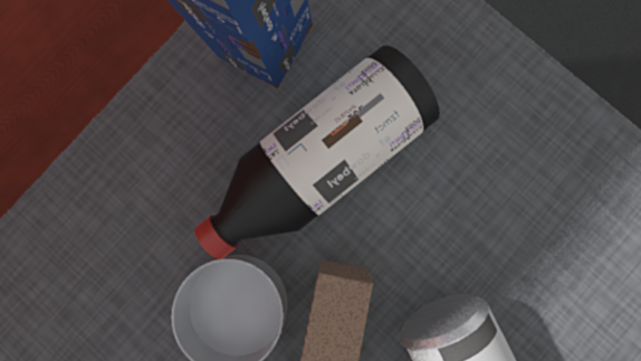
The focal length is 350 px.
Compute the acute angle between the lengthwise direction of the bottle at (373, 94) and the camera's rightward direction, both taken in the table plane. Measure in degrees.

38 deg

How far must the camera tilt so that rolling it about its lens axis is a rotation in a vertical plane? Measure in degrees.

85 deg

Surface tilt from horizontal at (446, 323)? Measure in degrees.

90 deg

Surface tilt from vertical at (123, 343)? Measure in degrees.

90 deg

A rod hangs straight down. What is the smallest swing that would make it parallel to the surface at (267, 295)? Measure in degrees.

90 deg

